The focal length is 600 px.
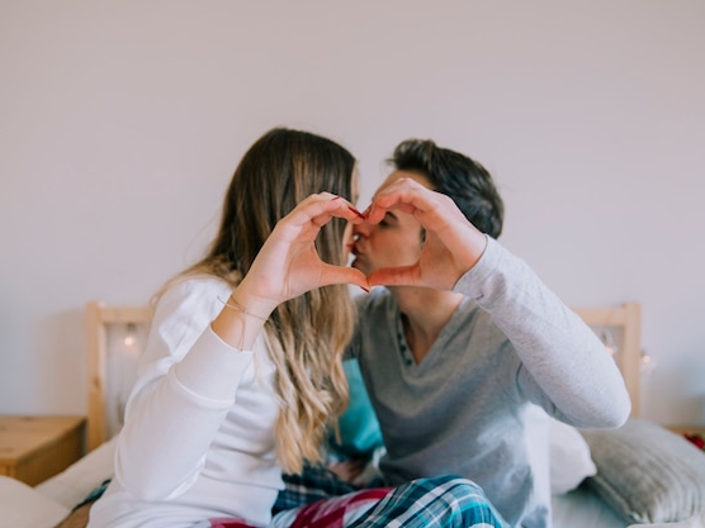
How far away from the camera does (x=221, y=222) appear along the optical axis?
1137 mm

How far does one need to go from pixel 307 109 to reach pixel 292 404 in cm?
108

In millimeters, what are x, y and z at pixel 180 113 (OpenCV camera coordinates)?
(-530, -466, 1849)

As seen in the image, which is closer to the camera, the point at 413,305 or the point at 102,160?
the point at 413,305

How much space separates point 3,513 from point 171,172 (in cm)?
105

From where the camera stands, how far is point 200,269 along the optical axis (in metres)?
1.03

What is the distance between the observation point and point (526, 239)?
182 cm

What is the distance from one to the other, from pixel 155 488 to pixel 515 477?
63 cm

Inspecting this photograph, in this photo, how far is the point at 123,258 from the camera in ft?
6.22

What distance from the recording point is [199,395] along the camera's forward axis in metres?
0.73

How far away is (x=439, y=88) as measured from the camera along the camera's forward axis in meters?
1.81

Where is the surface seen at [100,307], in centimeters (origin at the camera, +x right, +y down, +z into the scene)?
(-78, 13, 187)

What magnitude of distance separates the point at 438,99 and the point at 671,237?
83 centimetres

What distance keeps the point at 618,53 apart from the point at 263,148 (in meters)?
1.25

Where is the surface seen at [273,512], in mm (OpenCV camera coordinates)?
(-154, 483, 1161)

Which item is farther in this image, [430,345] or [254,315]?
[430,345]

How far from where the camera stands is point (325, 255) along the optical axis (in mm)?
1099

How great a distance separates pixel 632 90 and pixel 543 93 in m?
0.27

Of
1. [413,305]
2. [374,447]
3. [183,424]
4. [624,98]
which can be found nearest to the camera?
[183,424]

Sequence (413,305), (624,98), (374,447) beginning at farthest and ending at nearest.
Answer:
(624,98) > (374,447) > (413,305)

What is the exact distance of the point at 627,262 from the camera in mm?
1822

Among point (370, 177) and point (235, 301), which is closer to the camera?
point (235, 301)

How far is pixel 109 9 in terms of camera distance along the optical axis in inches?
72.6
